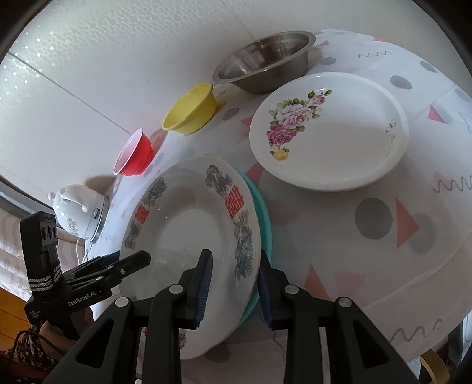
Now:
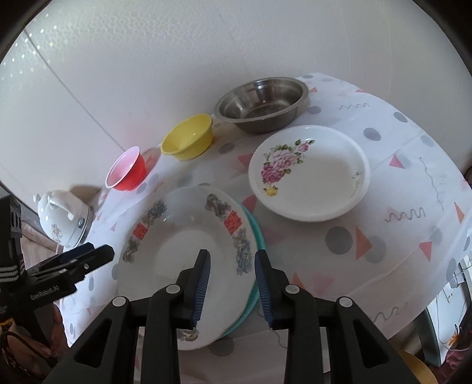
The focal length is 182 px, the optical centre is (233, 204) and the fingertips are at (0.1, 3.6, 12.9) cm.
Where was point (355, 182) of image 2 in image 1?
[390, 136]
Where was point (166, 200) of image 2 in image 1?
[166, 177]
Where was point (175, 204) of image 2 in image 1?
[174, 180]
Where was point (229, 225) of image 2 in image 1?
[231, 206]
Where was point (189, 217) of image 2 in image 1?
[189, 195]
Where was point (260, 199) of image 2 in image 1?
[265, 168]
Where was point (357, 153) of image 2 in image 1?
[388, 101]
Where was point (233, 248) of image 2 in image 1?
[234, 238]
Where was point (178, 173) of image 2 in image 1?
[182, 148]
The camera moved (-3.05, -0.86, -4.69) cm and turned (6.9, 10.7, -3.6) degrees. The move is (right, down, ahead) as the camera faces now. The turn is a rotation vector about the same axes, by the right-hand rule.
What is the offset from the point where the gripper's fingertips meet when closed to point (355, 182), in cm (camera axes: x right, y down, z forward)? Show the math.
Match in image 1: (390, 136)
Lens distortion: too large to triangulate
Estimated depth ≈ 17.3 cm
Right of the camera ≈ 14.1 cm
Down from the camera ≈ -2.5 cm
From the fingertips = (right, down, depth) - fingertips = (14.1, -2.5, 17.3) - (0.1, 3.6, 12.9) = (14.0, -6.1, 4.4) cm
Between the fingers? no
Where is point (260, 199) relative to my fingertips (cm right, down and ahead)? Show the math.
Match in image 1: (265, 168)
Lens distortion: small
With the camera's turn undone = (265, 168) rotated by (-6.9, -10.7, 3.6) degrees = (232, 192)
Parallax in x = 232 - 260 = -28 px
Pixels from centre = 232 - 233 = -1 px
Depth = (focal length × move right - pixels from centre × move ahead) / parallax = (182 × (-3.05) - (-1) × (-4.69)) / (-28) = (-555.1 - 4.69) / (-28) = -559.79 / (-28) = 20.0 cm
Right of the camera = (x - centre x) × depth / focal length = (260 - 233) × 20.0 / 182 = 3.0 cm
Down from the camera = (y - centre y) × depth / focal length = (199 - 204) × 20.0 / 182 = -0.5 cm
From the fingertips = (right, down, depth) - fingertips = (3.0, -0.5, 20.0) - (0.1, 3.6, 12.9) = (2.9, -4.1, 7.1) cm
Between the fingers? no
